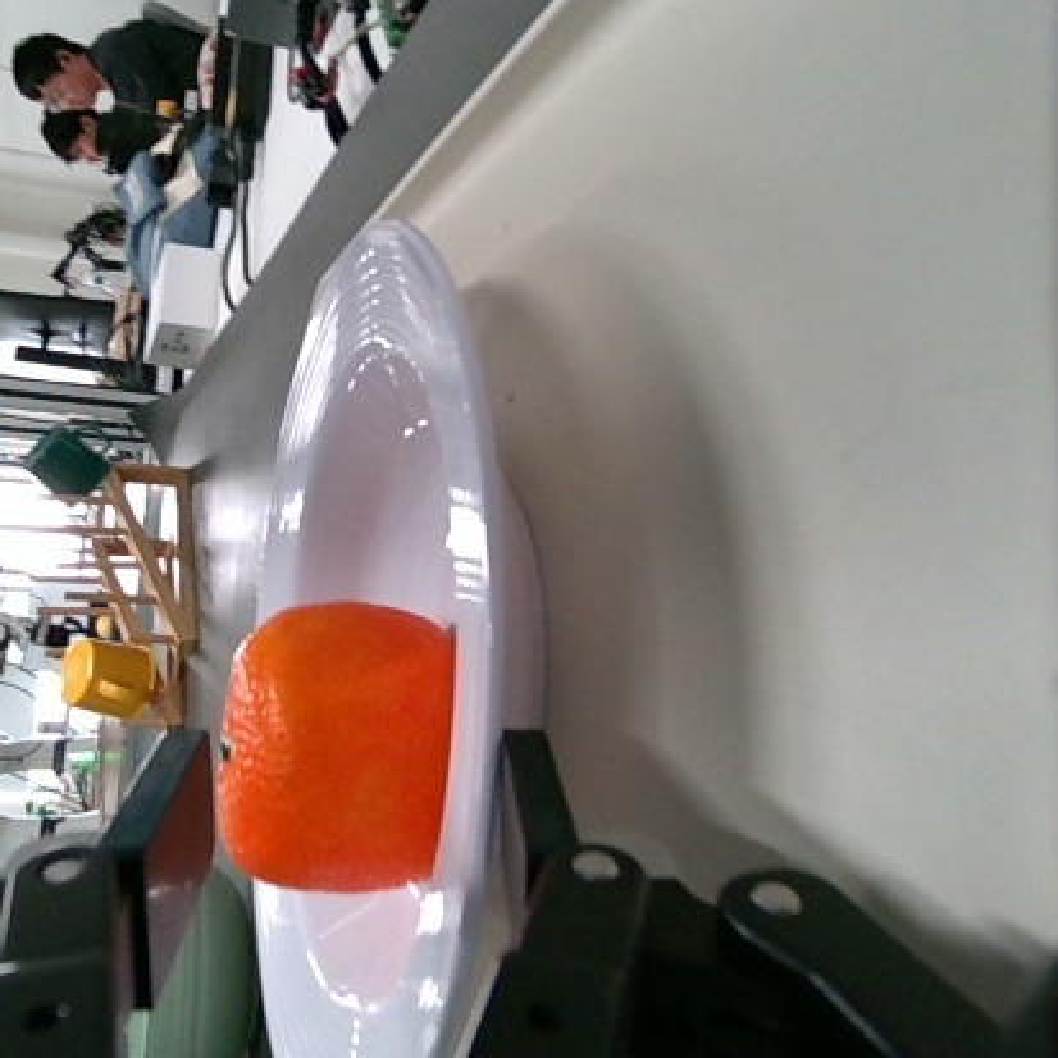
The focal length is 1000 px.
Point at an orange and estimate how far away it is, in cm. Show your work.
Position in the image: (341, 685)
Edges: (324, 890), (346, 602)
Apparent size = √((346 − 324)² + (890 − 602)²) = 289 px
Actual size ≈ 6.2 cm
Distance from the camera = focal length × actual size ÷ apparent size = 1000 × 6.2 ÷ 289 = 21.5 cm
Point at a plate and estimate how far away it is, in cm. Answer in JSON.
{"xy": [393, 505], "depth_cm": 30.6}
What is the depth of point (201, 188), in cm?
116.0
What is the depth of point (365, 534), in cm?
32.0
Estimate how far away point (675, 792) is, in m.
0.163
